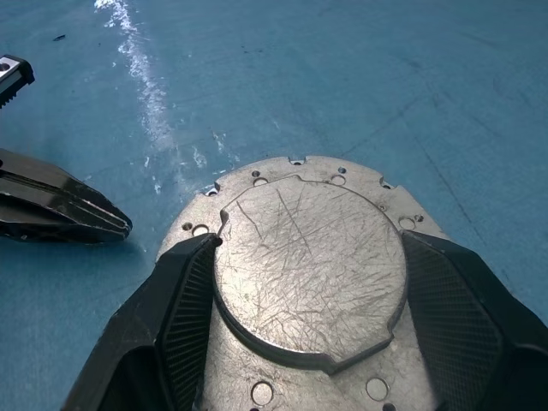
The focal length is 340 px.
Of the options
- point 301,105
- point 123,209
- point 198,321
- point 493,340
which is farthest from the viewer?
point 301,105

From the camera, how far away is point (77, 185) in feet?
0.447

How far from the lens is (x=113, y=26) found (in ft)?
0.881

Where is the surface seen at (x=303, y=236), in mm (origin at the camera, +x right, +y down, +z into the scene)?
(10, 9, 99)

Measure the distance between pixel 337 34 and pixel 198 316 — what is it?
0.237m

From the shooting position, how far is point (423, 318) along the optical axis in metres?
0.085

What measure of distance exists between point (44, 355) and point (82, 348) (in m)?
0.014

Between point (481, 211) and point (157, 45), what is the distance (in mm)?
238

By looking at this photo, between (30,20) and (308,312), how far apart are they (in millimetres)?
345

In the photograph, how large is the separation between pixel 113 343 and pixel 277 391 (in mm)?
39

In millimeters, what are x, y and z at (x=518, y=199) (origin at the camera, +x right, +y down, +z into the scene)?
(117, -3, 160)

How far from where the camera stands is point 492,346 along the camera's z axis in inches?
2.40

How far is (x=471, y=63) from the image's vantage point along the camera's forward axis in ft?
0.729

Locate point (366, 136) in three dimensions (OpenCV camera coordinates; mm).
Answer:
(53, -38, 188)

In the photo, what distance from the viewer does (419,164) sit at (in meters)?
0.175

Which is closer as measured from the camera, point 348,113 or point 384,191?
point 384,191

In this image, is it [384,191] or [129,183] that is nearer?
[384,191]

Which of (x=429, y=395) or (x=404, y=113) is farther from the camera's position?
(x=404, y=113)

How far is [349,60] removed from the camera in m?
0.230

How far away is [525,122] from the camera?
188 millimetres

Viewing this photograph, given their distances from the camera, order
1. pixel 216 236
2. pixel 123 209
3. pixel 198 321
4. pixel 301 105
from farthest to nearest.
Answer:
pixel 301 105
pixel 123 209
pixel 216 236
pixel 198 321

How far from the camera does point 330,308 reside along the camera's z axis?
8.5 centimetres

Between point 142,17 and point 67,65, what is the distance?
7.6cm
